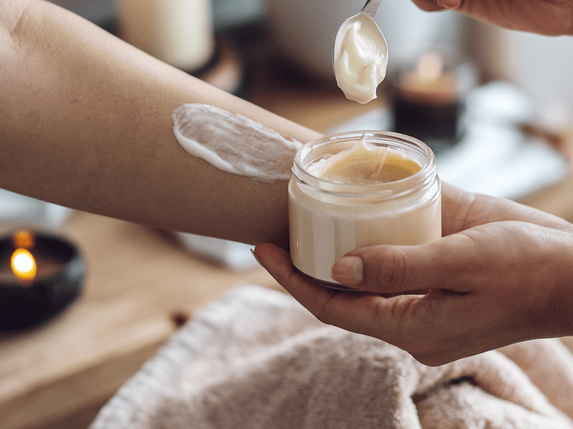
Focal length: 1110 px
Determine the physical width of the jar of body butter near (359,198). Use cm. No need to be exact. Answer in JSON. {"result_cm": 7}
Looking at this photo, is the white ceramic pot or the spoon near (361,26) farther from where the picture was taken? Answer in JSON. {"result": "white ceramic pot"}
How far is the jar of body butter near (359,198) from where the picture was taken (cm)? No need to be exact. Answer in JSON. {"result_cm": 51}
